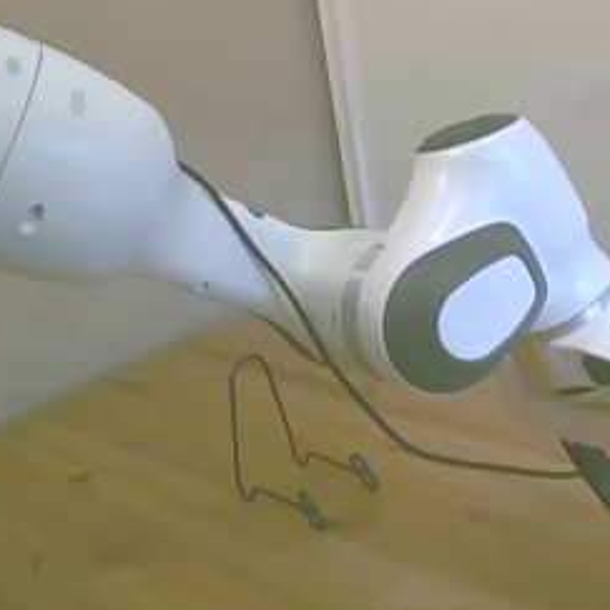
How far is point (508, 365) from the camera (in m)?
0.714
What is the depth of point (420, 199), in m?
0.581
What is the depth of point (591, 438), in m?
0.688
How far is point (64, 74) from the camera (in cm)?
44.2
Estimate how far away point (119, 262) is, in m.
0.470
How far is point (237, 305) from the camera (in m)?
0.614
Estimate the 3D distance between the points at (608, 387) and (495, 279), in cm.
12.0
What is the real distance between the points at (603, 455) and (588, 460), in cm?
1.2
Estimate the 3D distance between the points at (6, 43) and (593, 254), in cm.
36.2
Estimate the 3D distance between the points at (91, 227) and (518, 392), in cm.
38.6
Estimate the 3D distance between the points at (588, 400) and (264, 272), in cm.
23.5
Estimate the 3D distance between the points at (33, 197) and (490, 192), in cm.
26.0
